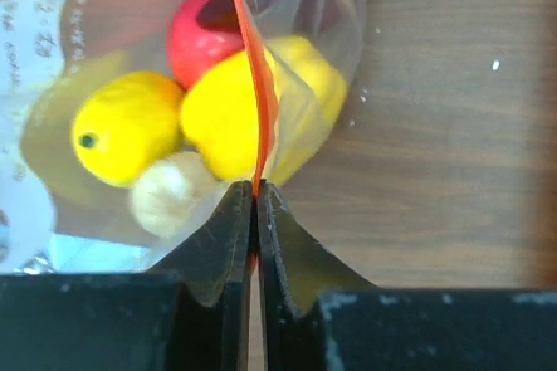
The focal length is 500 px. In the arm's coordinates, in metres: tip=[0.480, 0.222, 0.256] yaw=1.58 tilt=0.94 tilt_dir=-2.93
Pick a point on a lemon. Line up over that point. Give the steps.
Lemon: at (141, 133)
Spot straight below the gripper: (340, 163)
Gap right in the picture ≈ -0.105 m
Gap up in the picture ≈ 0.020 m
Picture right, in the arm's axes = (cos(yaw), sin(yaw)) = (cos(1.58), sin(1.58)) = (-0.009, 1.000)
Picture up, in the arm's axes = (-sin(yaw), cos(yaw)) = (-1.000, -0.009)
Move = gap right · picture right + gap up · picture up = -0.105 · (-0.009, 1.000) + 0.020 · (-1.000, -0.009) = (-0.019, -0.105) m
Target = tip + move = (0.480, 0.222) + (-0.019, -0.105) = (0.461, 0.117) m
Distance to move = √((-0.019)² + (-0.105)²) = 0.107 m
Lined up before moving (within 0.02 m)? 0.107 ≥ 0.02, so no
